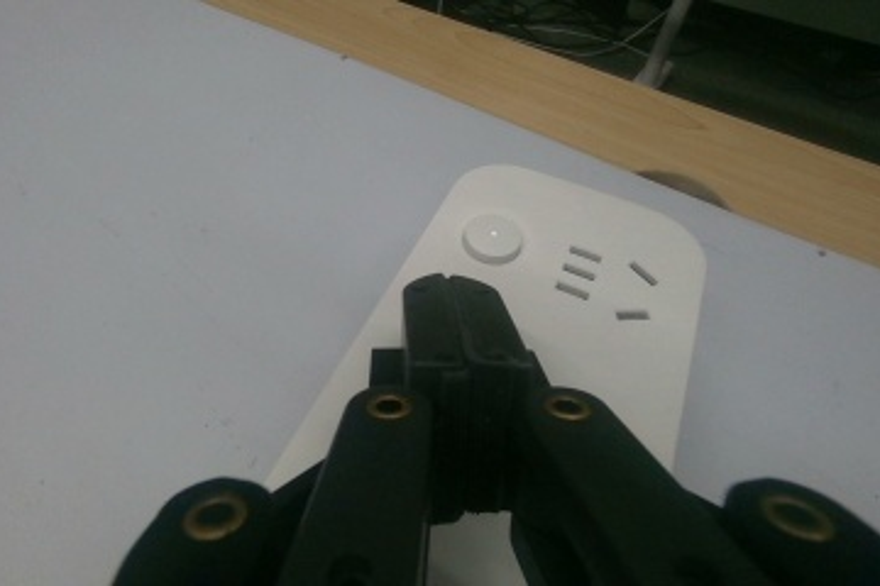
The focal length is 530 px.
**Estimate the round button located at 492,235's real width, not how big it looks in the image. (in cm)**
approx. 1.5 centimetres

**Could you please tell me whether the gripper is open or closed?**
It is closed.

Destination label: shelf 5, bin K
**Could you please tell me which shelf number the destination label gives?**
The label gives shelf 5.

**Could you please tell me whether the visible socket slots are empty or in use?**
The visible socket slots are empty.

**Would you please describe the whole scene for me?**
A black gripper reaches over a white power strip with rounded corners, which has a round button and several socket slots. The strip lies on a pale grey-blue surface with a wood-coloured border. Beyond the border there is a dark area with some cables.

